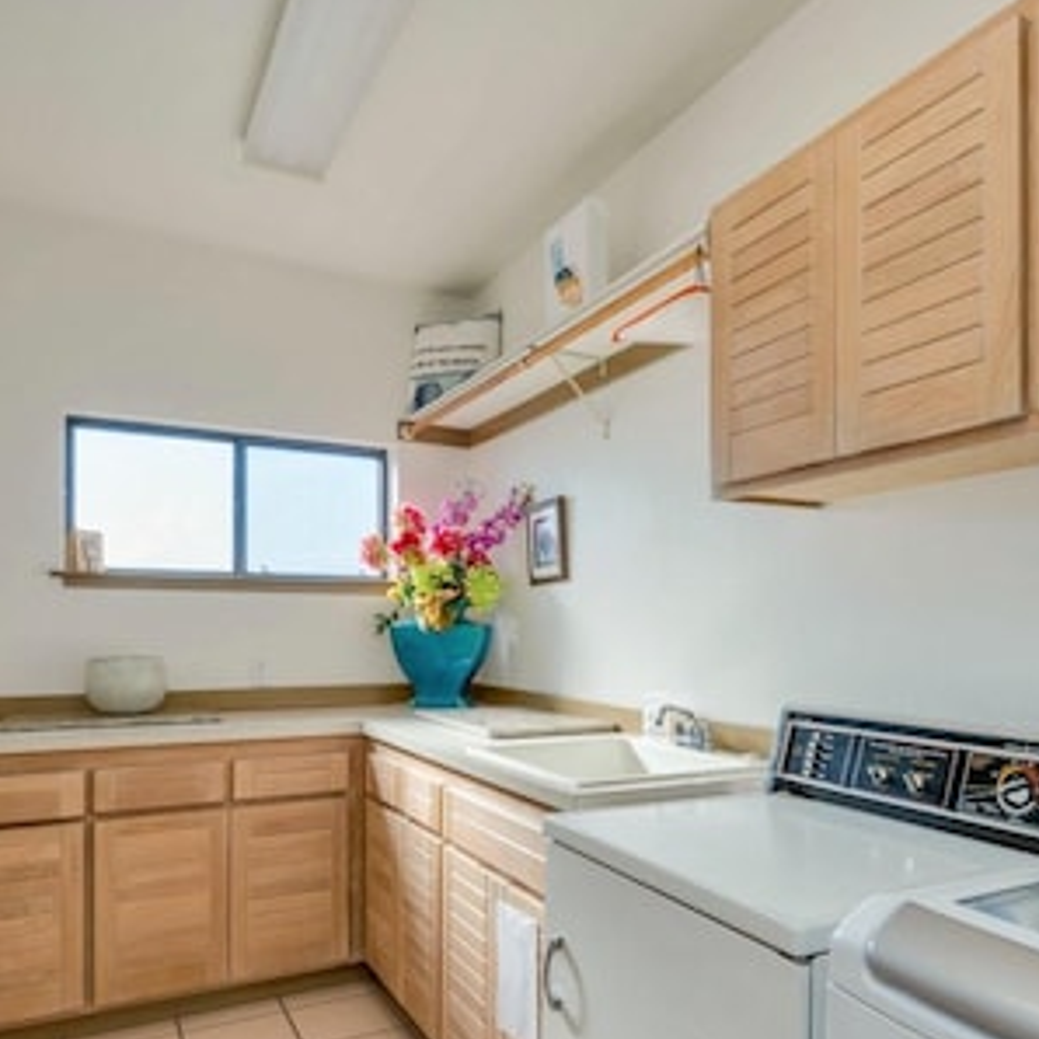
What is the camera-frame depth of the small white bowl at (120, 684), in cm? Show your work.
Opposite edges: (83, 684), (167, 684)
Actual size across the line of sight ~ 29.9 cm
Size in pixels = 167 - 83 = 84 px
Focal length ~ 840 px
Distance from the camera = focal length * actual size / size in pixels = 840 * 29.9 / 84 = 299.0 cm
